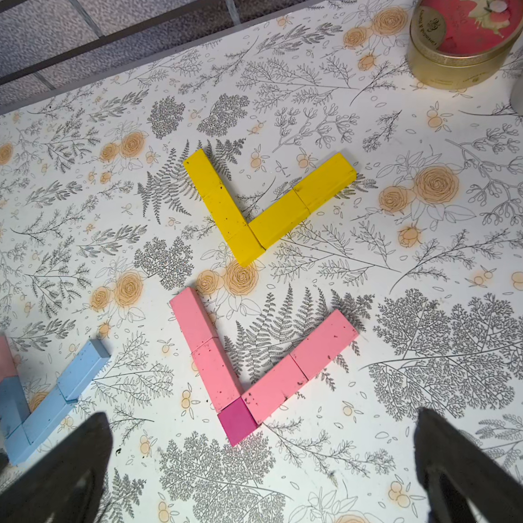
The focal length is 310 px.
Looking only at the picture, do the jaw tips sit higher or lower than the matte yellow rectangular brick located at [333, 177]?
In the picture, the jaw tips appear lower than the matte yellow rectangular brick located at [333, 177].
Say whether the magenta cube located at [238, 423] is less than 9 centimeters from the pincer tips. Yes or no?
no
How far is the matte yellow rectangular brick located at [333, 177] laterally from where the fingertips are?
2.9 inches to the right, approximately.
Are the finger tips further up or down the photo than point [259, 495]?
The finger tips are further up in the photo.
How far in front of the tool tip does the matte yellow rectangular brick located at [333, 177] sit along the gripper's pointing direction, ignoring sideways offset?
10.3 inches from the fingertips.
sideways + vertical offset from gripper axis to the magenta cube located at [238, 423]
It's 0.8 inches to the left and 6.9 inches down.
